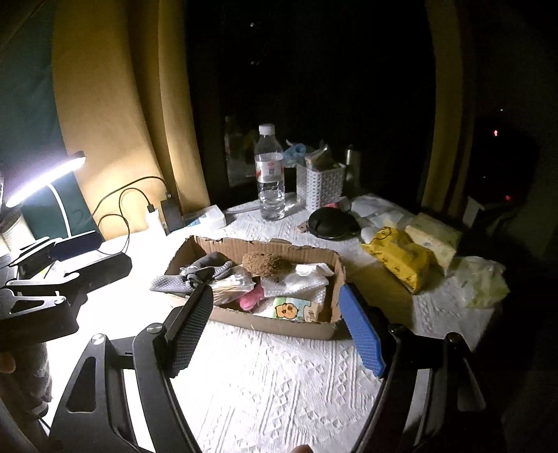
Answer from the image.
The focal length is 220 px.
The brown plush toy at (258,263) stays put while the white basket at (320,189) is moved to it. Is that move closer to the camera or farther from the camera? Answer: closer
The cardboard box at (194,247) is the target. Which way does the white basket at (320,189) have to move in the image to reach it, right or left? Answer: left
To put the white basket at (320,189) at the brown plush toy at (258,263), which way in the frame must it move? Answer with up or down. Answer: down
